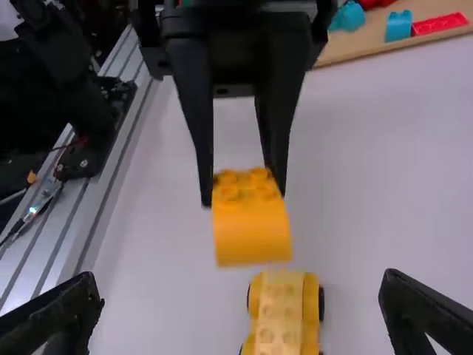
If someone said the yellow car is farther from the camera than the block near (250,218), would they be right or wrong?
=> right
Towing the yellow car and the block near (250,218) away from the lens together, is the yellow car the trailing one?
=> no
